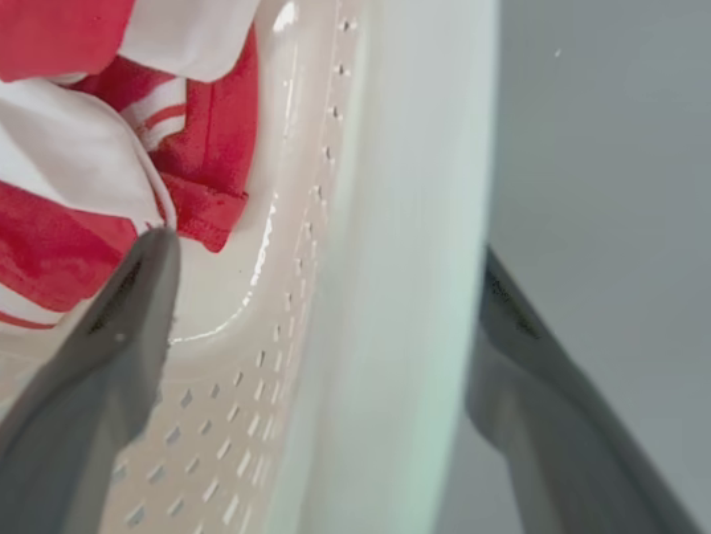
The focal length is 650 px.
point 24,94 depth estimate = 6.9 in
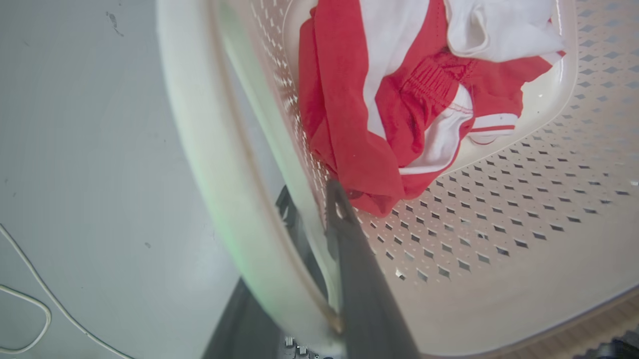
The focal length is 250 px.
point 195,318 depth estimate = 20.7 in
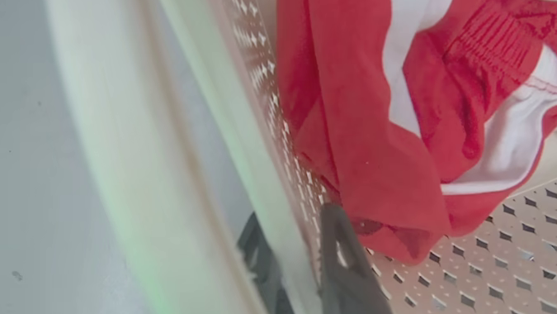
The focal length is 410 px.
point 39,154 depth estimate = 18.9 in
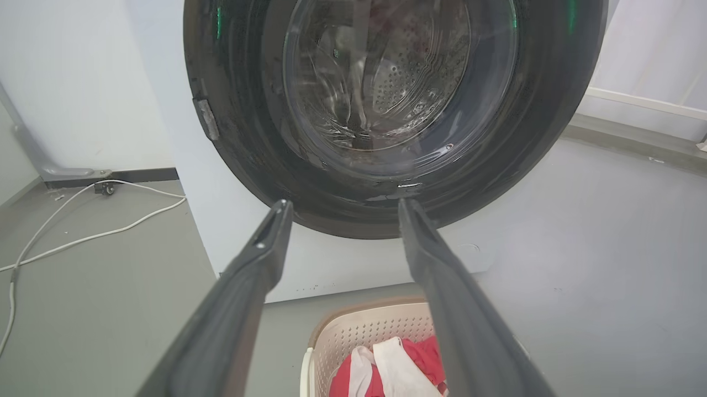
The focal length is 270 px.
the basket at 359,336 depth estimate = 18.7 in
